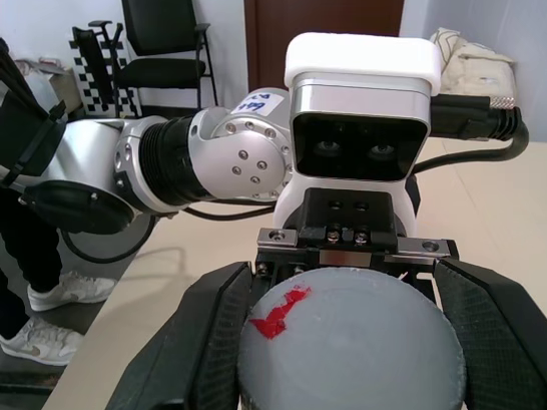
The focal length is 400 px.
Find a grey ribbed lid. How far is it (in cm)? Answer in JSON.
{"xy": [351, 367], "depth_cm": 7.6}
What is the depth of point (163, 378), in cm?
6.0
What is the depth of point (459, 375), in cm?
7.6
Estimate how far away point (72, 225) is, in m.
0.278
